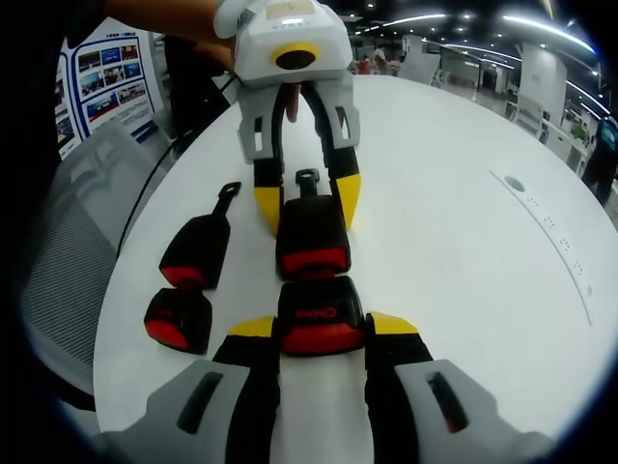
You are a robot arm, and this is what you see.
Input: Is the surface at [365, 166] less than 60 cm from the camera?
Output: yes
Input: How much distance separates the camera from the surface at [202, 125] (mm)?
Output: Around 1081 mm.
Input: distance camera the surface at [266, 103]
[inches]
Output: The depth is 5.2 in.
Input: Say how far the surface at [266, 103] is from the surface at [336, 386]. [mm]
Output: About 199 mm apart.
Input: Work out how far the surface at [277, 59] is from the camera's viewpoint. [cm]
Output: About 9.4 cm from the camera.
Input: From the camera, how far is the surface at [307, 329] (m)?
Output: It's 0.105 m away.
